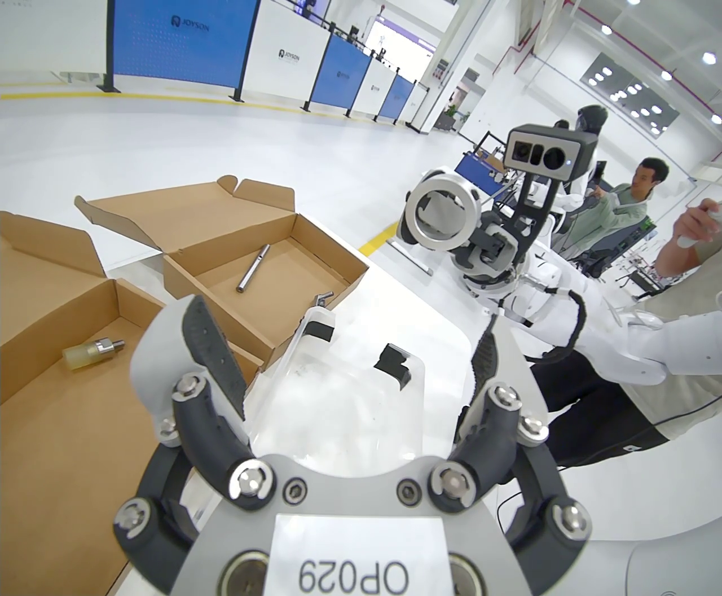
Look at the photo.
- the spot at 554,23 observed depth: 429.7 cm
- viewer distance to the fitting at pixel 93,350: 29.1 cm
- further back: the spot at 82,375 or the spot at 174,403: The spot at 82,375
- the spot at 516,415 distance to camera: 7.8 cm
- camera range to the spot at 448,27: 445.7 cm
